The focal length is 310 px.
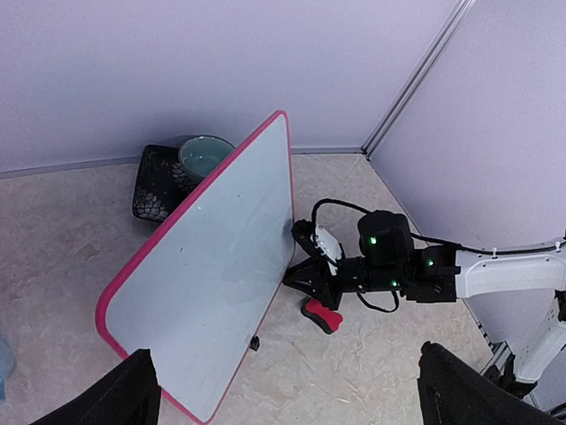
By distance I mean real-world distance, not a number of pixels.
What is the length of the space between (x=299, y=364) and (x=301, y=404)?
0.066 meters

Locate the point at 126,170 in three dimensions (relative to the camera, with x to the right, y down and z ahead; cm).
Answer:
(-31.3, -8.5, 56.7)

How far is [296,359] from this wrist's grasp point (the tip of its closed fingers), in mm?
411

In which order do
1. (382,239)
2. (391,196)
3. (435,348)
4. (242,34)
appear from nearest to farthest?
1. (435,348)
2. (382,239)
3. (242,34)
4. (391,196)

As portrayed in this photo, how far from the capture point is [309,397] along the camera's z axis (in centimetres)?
42.7

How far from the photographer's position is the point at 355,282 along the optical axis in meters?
0.454

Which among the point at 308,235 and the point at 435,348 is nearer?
the point at 435,348

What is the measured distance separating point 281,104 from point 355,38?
8.98 inches

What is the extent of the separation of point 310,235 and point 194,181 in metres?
0.252

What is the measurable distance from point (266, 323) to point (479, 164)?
65.1 cm

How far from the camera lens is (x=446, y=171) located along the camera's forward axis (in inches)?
30.90

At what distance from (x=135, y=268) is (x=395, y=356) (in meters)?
0.520

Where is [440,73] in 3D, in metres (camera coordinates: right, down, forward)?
(0.438, -0.387, 0.738)

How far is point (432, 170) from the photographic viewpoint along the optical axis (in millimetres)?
818

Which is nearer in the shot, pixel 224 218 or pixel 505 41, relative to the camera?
pixel 224 218

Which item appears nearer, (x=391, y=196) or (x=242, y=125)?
(x=242, y=125)

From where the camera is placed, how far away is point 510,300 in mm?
656

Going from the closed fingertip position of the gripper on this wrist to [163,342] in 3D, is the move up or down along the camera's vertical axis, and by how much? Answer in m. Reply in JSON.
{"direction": "down", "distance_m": 0.050}

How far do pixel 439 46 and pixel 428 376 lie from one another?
0.888 meters

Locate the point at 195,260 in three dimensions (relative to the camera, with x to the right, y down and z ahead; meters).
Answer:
(-0.072, 0.039, 0.247)

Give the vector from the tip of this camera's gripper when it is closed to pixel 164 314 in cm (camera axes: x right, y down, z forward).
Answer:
(-9.1, 2.5, 12.0)

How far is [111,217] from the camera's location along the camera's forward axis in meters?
0.492

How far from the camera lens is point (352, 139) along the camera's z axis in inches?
36.54

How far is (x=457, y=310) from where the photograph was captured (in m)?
0.671

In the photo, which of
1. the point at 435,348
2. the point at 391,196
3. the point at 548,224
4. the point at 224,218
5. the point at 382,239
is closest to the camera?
the point at 435,348

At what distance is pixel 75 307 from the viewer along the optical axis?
373 millimetres

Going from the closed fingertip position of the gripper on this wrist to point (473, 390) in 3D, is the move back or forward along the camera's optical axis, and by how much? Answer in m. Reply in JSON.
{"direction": "back", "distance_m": 0.032}
